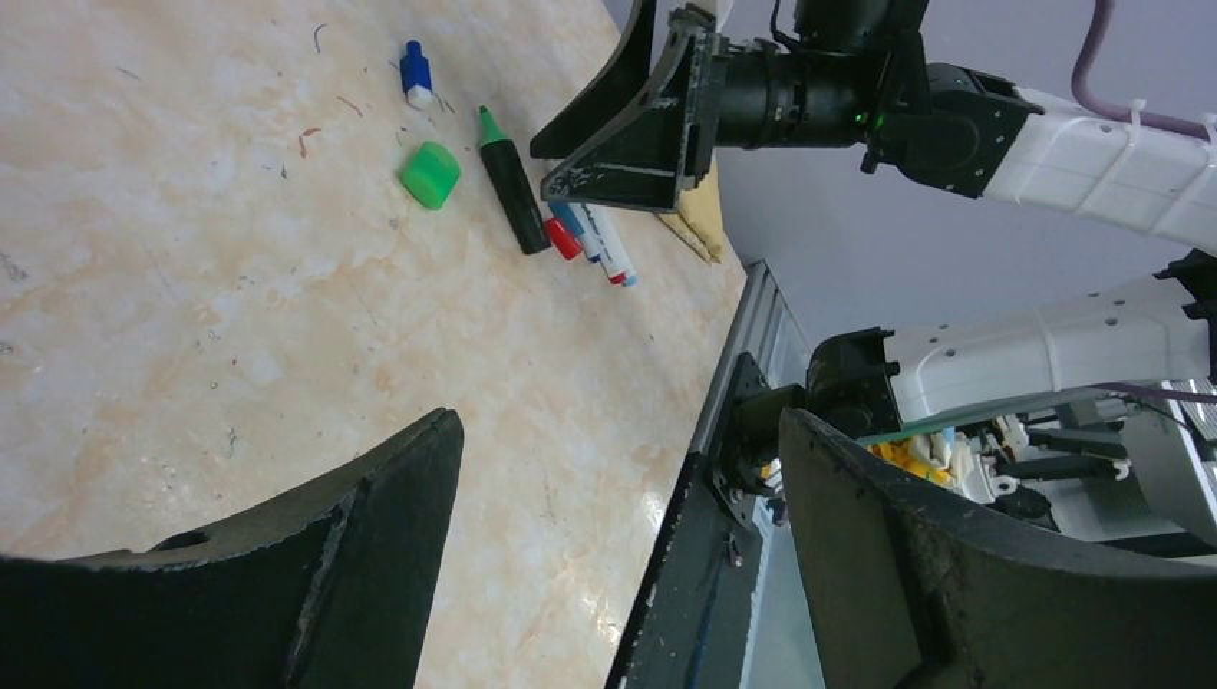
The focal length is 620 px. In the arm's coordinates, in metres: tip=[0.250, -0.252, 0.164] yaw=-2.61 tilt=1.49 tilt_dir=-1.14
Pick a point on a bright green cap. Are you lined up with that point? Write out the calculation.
Bright green cap: pixel (432, 168)
Going straight down, the gripper lands at: (303, 540)
Offset right in the picture ≈ 0.006 m
Offset up in the picture ≈ 0.198 m
Picture right, in the arm's axes = (cos(yaw), sin(yaw)) = (cos(-2.61), sin(-2.61)) = (-0.862, -0.507)
Picture up, in the arm's axes = (-sin(yaw), cos(yaw)) = (0.507, -0.862)
Move = offset right × picture right + offset up × picture up = 0.006 × (-0.862, -0.507) + 0.198 × (0.507, -0.862) = (0.095, -0.174) m
New position = tip + move = (0.250, -0.252) + (0.095, -0.174) = (0.345, -0.426) m
Length of the move = √(0.095² + (-0.174)²) = 0.198 m
Lined up (within 0.02 m)? 0.198 ≥ 0.02, so no
